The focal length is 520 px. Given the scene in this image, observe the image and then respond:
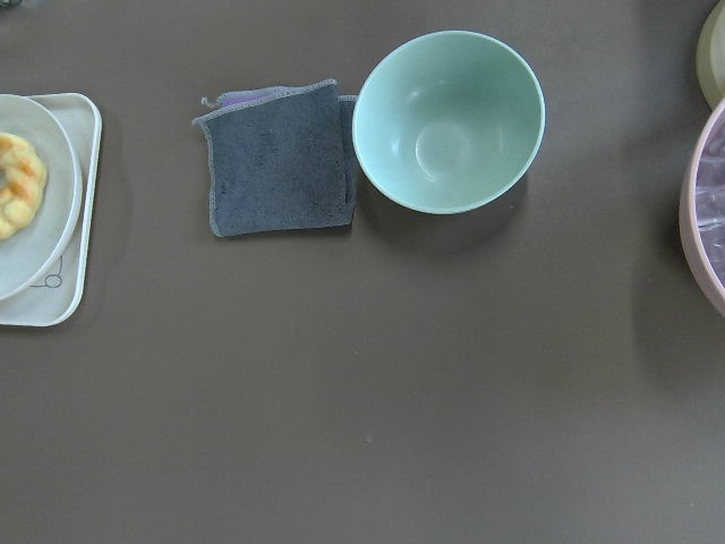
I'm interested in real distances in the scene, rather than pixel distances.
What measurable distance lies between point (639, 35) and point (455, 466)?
359 mm

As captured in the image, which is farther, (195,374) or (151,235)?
(151,235)

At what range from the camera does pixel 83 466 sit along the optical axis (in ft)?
1.491

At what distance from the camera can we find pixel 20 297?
1.613 ft

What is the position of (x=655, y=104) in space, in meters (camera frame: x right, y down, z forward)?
(0.220, -0.125, 0.395)

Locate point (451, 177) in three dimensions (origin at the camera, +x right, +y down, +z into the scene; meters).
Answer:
(0.069, -0.073, 0.411)

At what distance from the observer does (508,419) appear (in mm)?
386

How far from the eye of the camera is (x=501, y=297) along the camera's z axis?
1.312 feet

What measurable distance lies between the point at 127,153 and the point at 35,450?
28.1 centimetres

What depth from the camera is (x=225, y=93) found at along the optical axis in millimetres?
466

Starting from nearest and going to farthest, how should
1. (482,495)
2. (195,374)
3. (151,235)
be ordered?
(482,495) → (195,374) → (151,235)

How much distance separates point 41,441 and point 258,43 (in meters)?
0.408

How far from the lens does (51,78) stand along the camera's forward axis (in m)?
0.523

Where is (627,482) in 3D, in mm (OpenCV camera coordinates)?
(183, 147, 363)

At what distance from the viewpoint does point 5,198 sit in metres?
0.477

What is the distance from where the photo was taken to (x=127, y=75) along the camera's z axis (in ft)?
1.651

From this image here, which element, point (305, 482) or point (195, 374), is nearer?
point (305, 482)

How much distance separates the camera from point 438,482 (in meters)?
0.390

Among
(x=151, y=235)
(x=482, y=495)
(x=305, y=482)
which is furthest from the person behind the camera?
(x=151, y=235)

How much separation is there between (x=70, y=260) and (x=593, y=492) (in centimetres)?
47.7

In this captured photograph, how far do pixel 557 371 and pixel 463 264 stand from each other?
0.104 m

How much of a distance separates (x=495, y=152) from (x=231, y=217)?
222mm

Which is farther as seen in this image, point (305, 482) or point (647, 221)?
point (305, 482)
